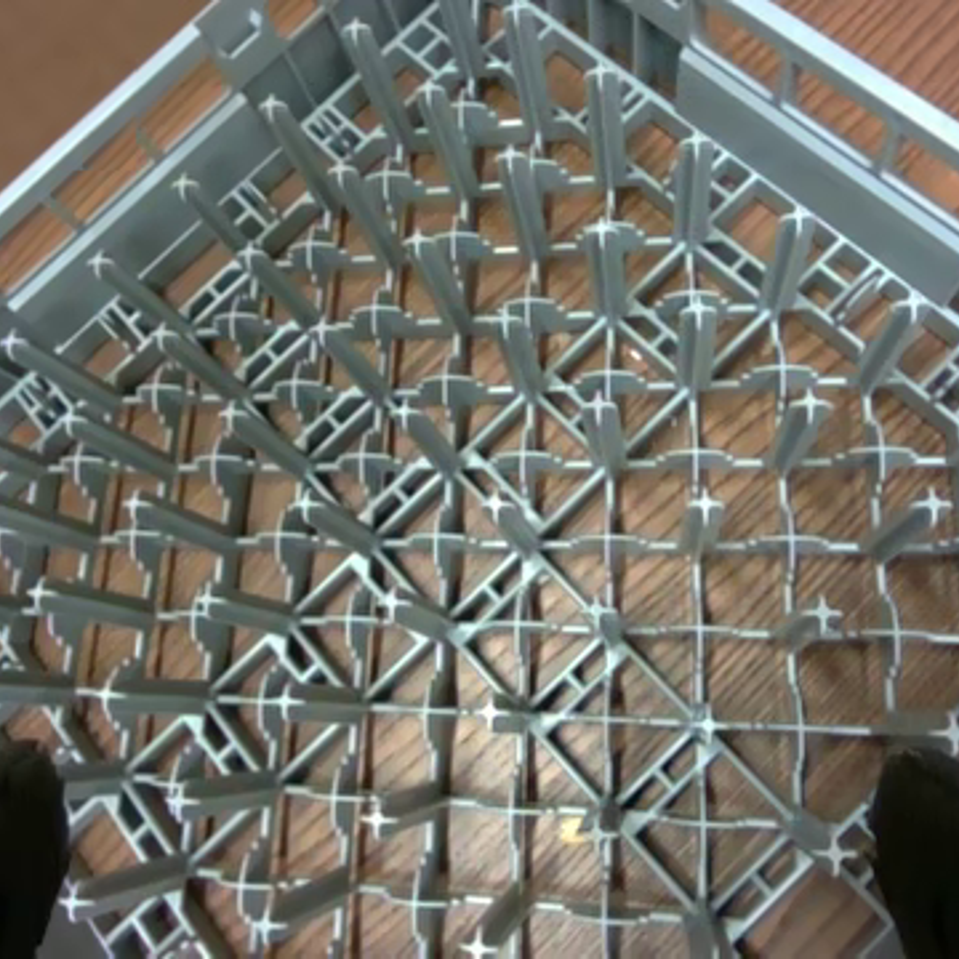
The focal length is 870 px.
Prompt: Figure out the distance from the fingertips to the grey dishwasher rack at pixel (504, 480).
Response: 0.308 metres.

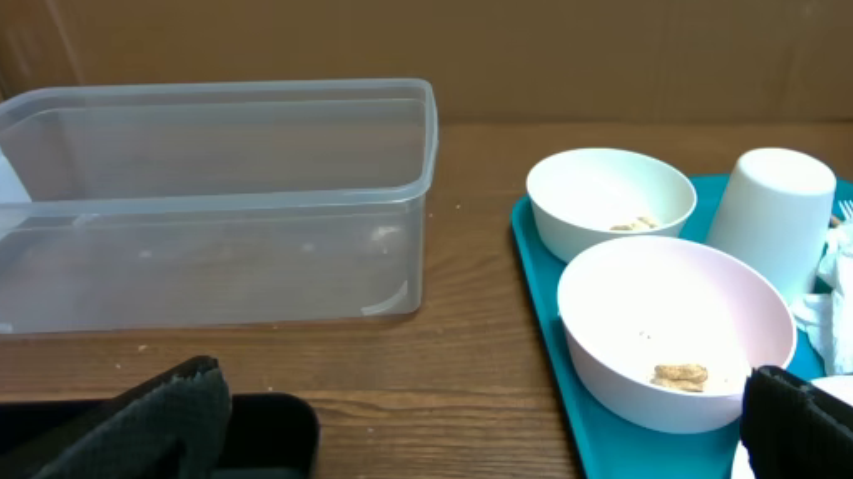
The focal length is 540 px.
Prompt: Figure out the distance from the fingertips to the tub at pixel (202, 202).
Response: 0.237 metres.

